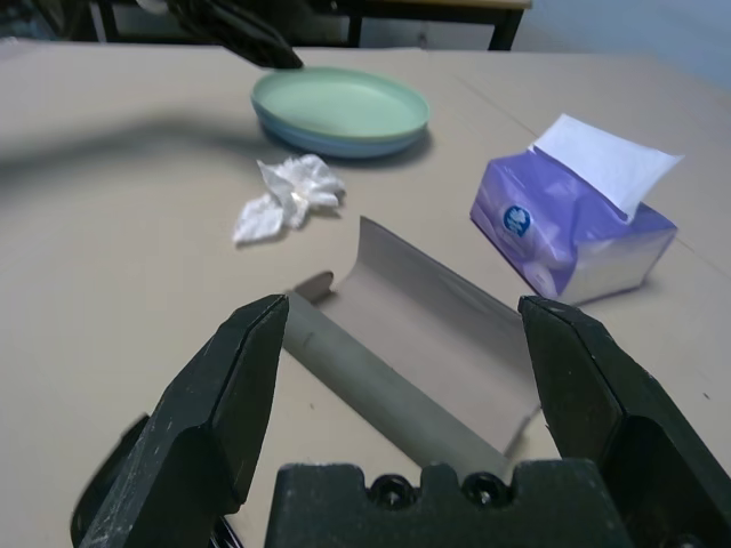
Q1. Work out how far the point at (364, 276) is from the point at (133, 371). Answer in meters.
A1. 0.150 m

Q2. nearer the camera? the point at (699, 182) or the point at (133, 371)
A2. the point at (133, 371)

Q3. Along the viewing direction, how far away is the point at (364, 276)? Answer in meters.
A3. 0.308 m

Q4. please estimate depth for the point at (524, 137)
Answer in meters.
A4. 0.560 m

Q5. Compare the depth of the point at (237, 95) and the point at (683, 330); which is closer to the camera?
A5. the point at (683, 330)

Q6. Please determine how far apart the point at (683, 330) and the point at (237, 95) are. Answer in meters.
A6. 0.485 m

